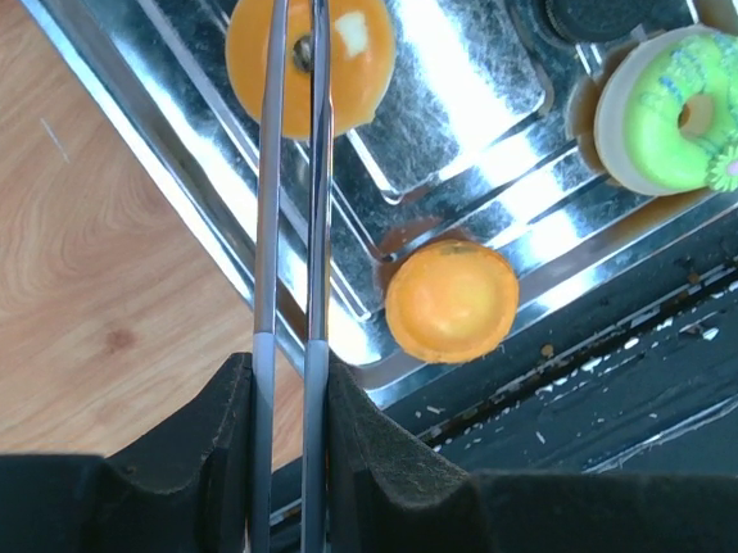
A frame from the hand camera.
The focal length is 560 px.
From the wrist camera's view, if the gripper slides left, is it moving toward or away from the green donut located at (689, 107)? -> away from
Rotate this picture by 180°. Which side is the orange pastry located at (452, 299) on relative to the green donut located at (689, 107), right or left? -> right
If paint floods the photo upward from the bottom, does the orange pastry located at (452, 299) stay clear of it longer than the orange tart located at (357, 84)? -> no
